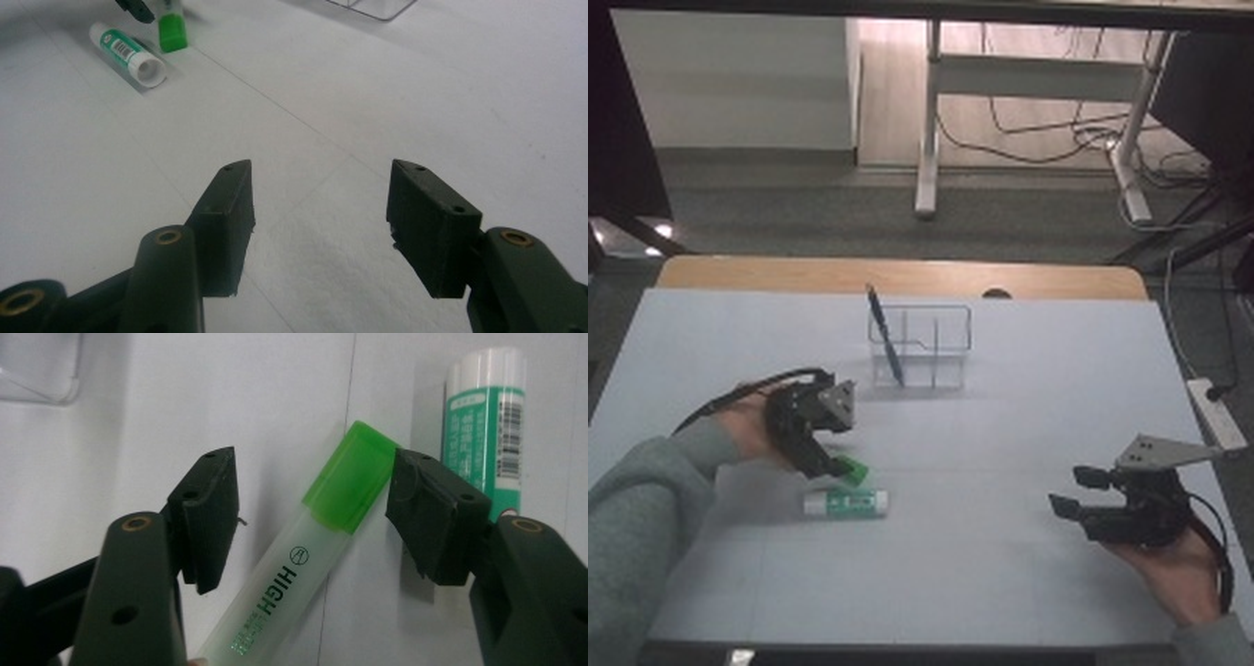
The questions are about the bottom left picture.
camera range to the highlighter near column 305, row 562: 4.5 in
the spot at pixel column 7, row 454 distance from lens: 5.5 in
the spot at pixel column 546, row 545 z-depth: 2.6 in
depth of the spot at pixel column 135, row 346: 5.4 in
